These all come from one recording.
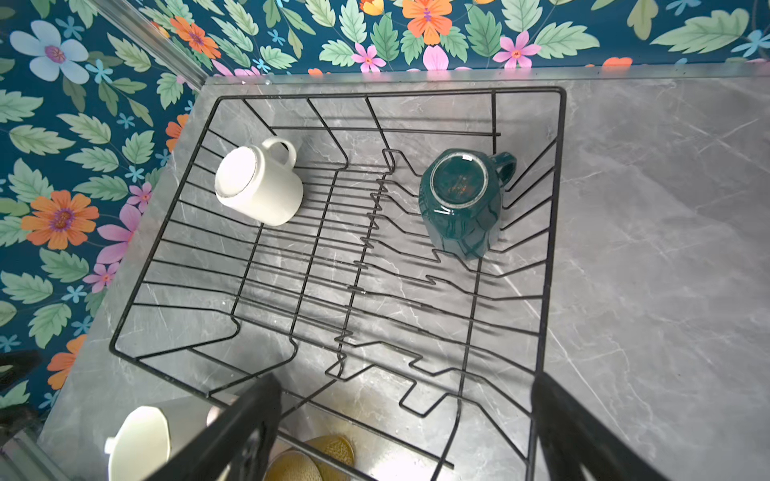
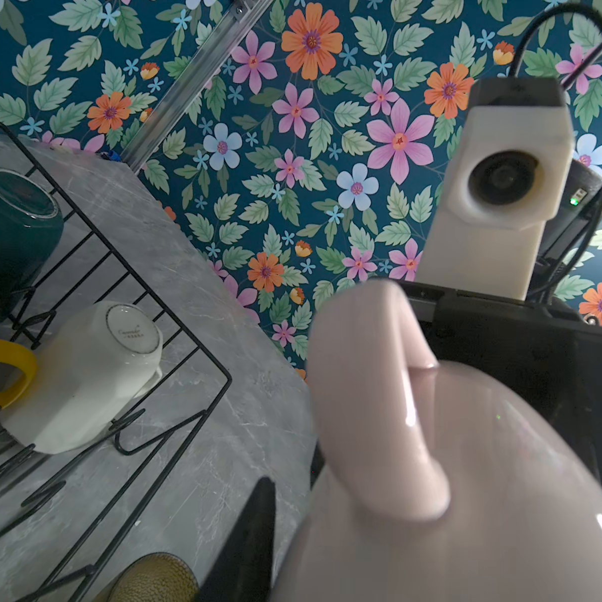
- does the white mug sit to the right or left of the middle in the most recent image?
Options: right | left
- left
